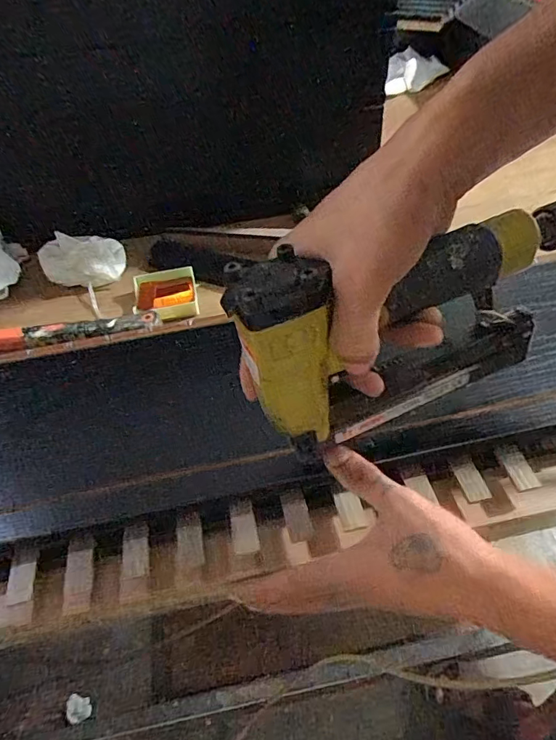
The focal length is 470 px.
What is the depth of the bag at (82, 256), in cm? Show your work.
Endpoints: (37, 256), (127, 265)
Actual size ≈ 10.6 cm
Apparent size = √((127 - 37)² + (265 - 256)²) = 90 px
Depth = focal length · actual size / apparent size = 470 · 10.6 / 90 = 55.4 cm
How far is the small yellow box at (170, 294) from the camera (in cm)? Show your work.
Endpoints: (134, 295), (197, 295)
Actual size ≈ 6.9 cm
Apparent size = 197 - 134 = 63 px
Depth = focal length · actual size / apparent size = 470 · 6.9 / 63 = 51.5 cm
